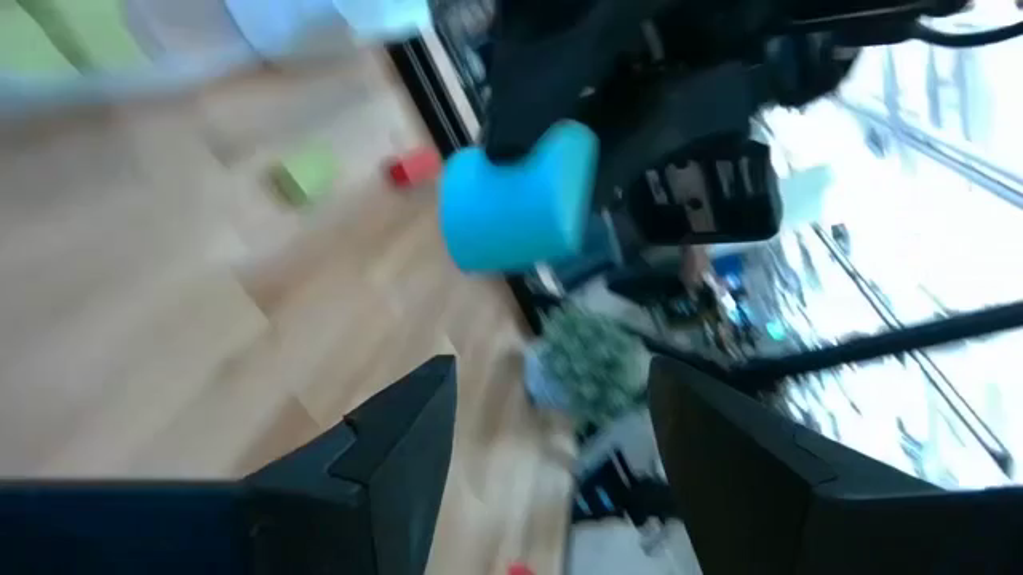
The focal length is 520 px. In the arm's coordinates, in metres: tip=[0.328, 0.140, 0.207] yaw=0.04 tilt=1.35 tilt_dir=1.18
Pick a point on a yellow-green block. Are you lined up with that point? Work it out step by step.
Yellow-green block: pixel (304, 174)
Spot straight below the gripper: (5, 539)
Gap right in the picture ≈ 0.035 m
Gap up in the picture ≈ 0.263 m
Picture right, in the arm's axes = (cos(yaw), sin(yaw)) = (cos(0.04), sin(0.04)) = (0.999, 0.040)
Picture up, in the arm's axes = (-sin(yaw), cos(yaw)) = (-0.040, 0.999)
Move = gap right * picture right + gap up * picture up = 0.035 * (0.999, 0.040) + 0.263 * (-0.040, 0.999) = (0.024, 0.264) m
New position = tip + move = (0.328, 0.140) + (0.024, 0.264) = (0.352, 0.404) m
Distance to move = sqrt(0.024^2 + 0.264^2) = 0.265 m
Lined up (within 0.02 m)? 0.265 >= 0.02, so no
